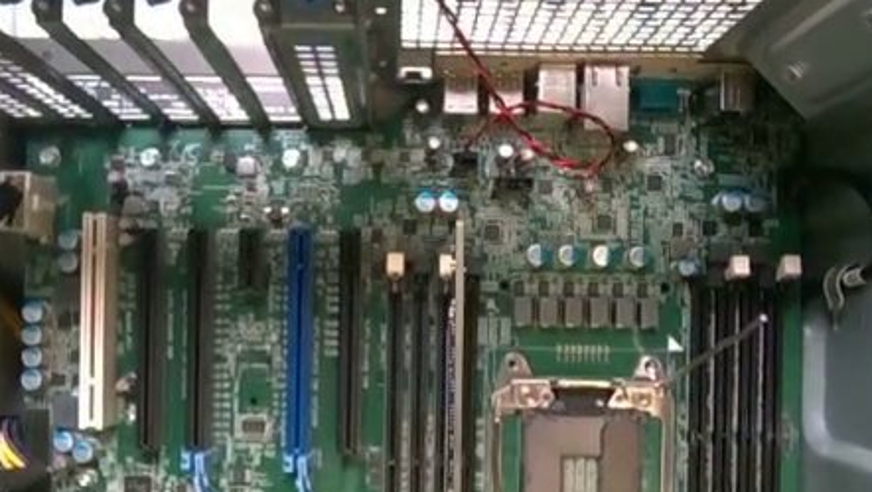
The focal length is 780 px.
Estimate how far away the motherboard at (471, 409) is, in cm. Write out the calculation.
Actual size ≈ 30.7 cm
Opposite edges: (50, 437), (798, 388)
Size in pixels = √((798 − 50)² + (437 − 388)²) = 750 px
Distance = focal length × actual size ÷ size in pixels = 780 × 30.7 ÷ 750 = 31.9 cm
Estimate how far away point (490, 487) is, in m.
0.319
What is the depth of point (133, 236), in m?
0.314
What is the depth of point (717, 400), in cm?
31.6
